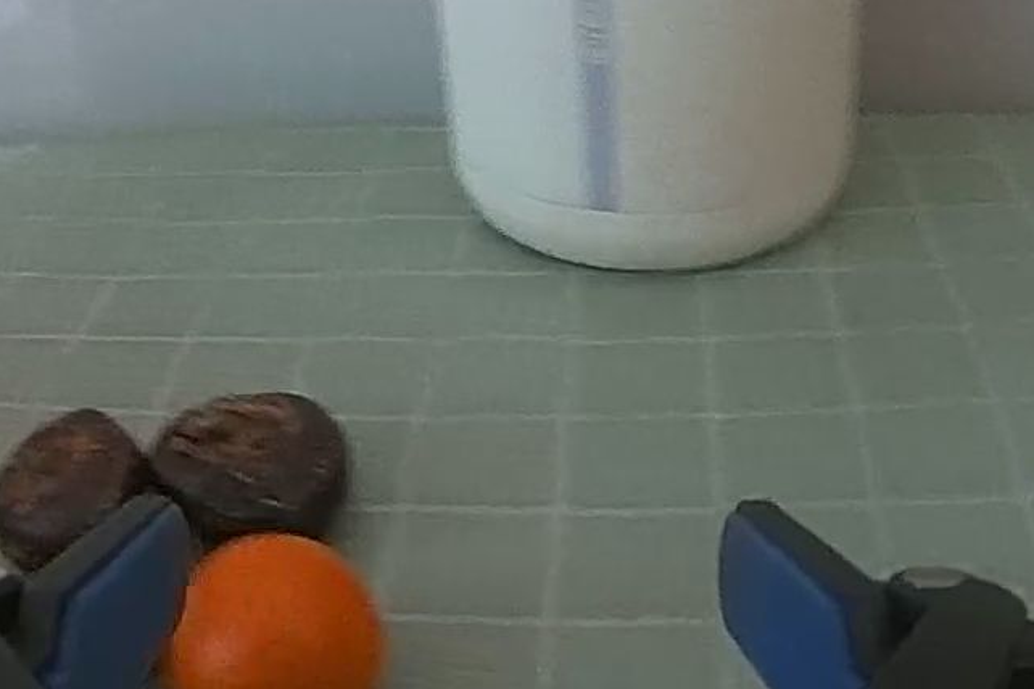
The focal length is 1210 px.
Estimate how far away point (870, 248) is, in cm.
35.4
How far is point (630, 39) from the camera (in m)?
0.314
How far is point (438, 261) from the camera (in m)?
0.371
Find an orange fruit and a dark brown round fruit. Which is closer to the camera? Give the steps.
Orange fruit: at (282, 636), depth ≈ 20.2 cm
Dark brown round fruit: at (245, 462), depth ≈ 25.8 cm
Compare the depths: 20.2 < 25.8
Closer: orange fruit
